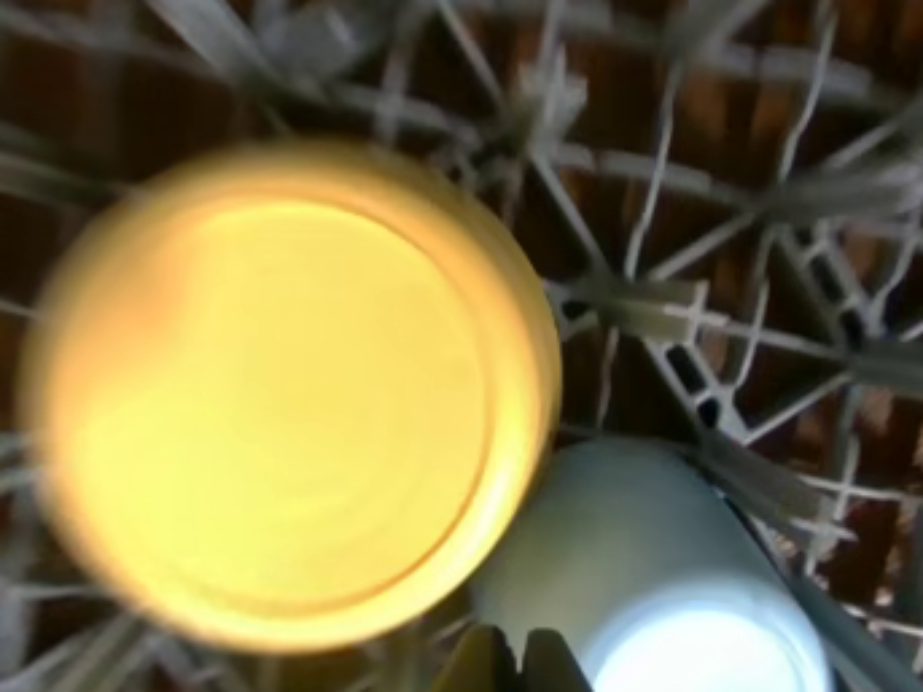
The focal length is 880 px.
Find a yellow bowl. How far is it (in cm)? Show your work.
Pixel: (291, 364)
Opposite edges: (205, 640), (368, 149)
Size in the image = sqrt((368 - 205)^2 + (640 - 149)^2) = 517 px
True size ≈ 10.3 cm
Distance from the camera = focal length * true size / size in the image = 880 * 10.3 / 517 = 17.5 cm
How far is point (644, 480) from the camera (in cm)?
21.3
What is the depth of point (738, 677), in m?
0.167
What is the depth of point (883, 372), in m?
0.247
